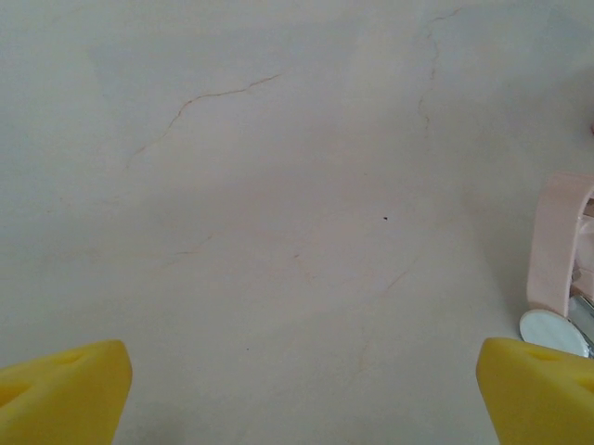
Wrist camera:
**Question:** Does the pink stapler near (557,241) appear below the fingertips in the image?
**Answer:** no

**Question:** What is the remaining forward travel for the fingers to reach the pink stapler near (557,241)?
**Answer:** 4.7 centimetres

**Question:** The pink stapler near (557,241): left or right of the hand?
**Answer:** right

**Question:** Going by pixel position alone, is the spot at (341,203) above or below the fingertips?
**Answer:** above

